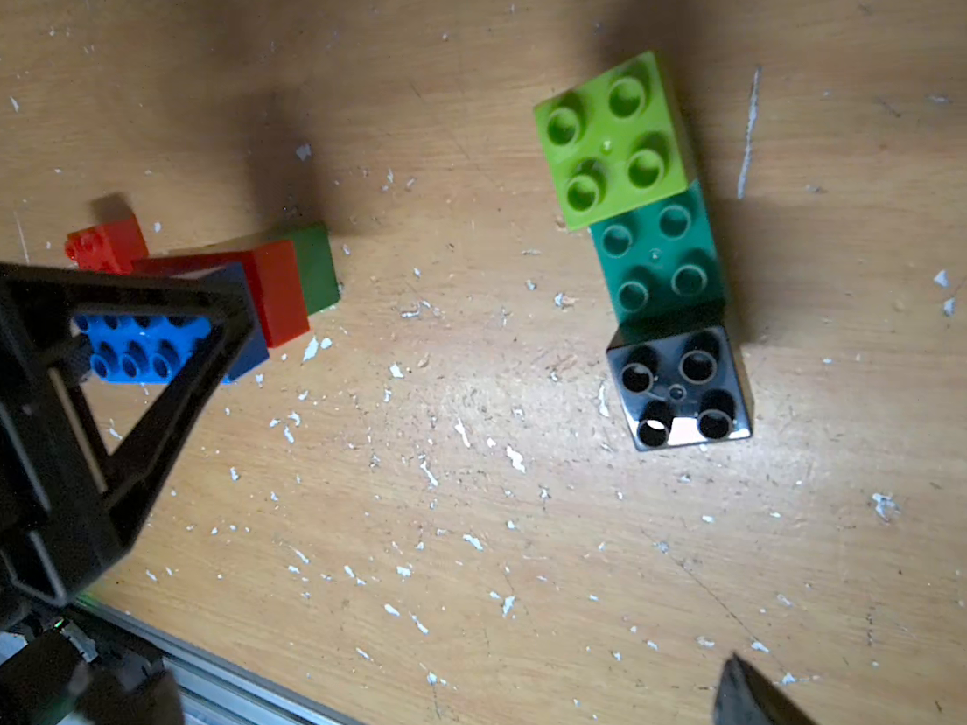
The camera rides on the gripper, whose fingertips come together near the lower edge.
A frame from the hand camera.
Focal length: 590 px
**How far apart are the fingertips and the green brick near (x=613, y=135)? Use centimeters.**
12.2

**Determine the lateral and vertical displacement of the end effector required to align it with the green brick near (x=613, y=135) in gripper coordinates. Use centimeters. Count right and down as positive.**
[4.3, -7.0]

